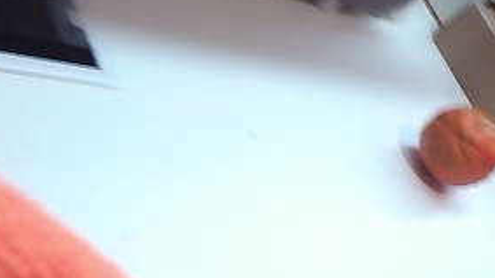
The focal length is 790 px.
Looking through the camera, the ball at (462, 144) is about 71.2 cm away.
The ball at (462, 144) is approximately 7.6 cm in width.
